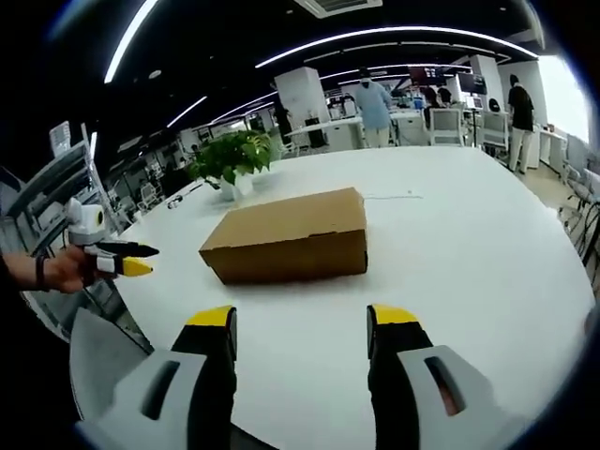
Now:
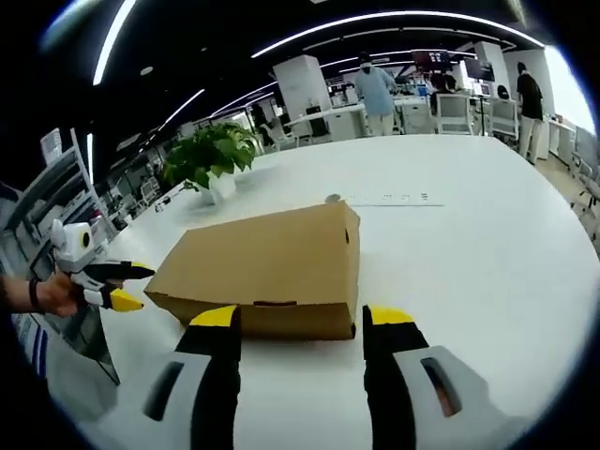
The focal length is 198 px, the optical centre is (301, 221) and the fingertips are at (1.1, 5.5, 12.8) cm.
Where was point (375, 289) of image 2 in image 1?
[380, 263]
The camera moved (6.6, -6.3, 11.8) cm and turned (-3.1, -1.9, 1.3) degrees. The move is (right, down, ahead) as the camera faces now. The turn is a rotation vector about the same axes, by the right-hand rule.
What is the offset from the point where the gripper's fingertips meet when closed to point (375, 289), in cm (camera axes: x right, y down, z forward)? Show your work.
Match in image 1: (380, 263)
Lens distortion: too large to triangulate
Estimated depth ≈ 23.2 cm
Right of the camera ≈ 9.6 cm
Down from the camera ≈ 8.8 cm
From the fingertips = (right, down, depth) - fingertips = (9.6, 8.8, 23.2) - (1.1, 5.5, 12.8) = (8.5, 3.3, 10.4) cm
Between the fingers? no
